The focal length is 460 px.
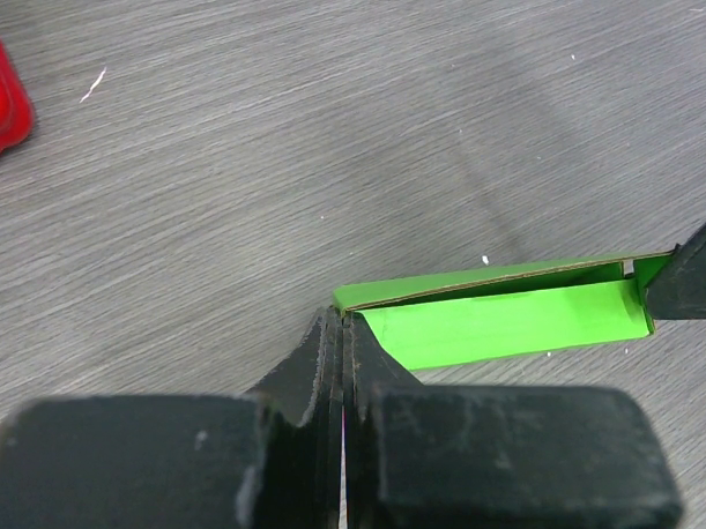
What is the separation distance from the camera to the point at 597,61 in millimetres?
319

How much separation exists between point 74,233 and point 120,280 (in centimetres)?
3.4

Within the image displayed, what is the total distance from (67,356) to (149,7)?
0.676 feet

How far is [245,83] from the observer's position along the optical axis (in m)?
0.265

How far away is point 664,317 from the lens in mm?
163

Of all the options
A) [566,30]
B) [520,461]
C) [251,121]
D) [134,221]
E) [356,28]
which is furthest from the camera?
[566,30]

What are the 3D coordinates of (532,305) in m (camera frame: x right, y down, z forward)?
(0.065, 0.015, 0.165)

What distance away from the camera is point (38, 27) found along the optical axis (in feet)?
0.831

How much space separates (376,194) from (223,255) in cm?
9.1

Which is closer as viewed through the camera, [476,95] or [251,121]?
[251,121]

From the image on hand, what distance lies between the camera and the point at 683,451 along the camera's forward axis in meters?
0.246

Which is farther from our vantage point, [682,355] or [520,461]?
[682,355]

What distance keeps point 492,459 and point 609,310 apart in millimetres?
167

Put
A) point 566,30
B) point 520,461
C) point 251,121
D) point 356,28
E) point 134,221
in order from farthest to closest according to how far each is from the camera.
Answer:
point 566,30, point 356,28, point 251,121, point 134,221, point 520,461

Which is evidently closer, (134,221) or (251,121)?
(134,221)

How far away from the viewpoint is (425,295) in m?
0.159

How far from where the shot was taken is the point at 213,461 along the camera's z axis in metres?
0.031

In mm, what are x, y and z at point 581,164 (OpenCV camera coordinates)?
(147, -64, 290)

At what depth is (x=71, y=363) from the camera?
8.12 inches

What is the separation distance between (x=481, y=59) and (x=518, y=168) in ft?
0.267

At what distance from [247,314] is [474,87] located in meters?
0.203

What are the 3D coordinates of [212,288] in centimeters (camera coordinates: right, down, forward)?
(-7.1, 1.2, 22.8)

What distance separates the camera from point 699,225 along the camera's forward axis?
0.960ft
